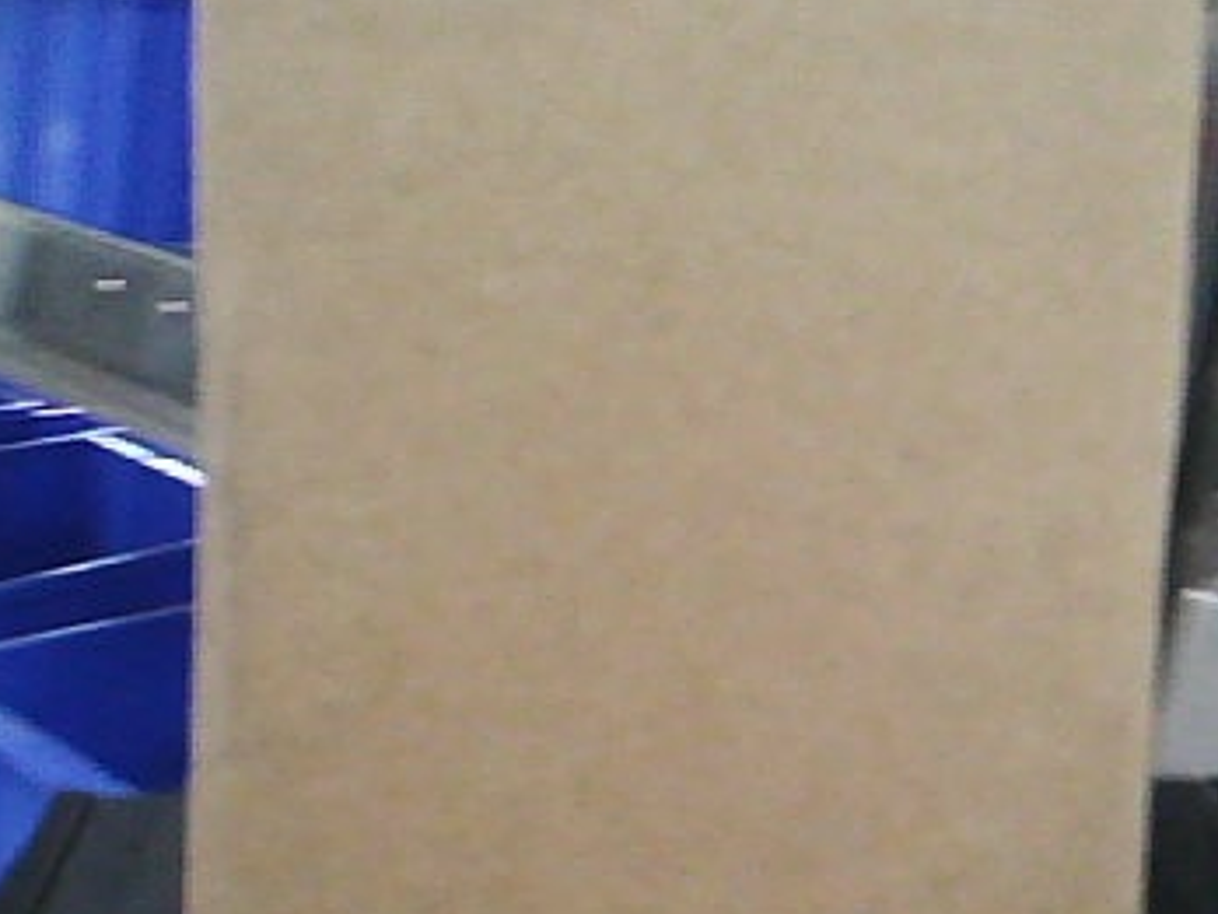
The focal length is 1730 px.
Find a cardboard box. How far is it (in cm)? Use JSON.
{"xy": [701, 344], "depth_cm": 8.1}
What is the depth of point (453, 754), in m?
0.083
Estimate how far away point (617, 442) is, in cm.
8.2
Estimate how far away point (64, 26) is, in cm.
96.3
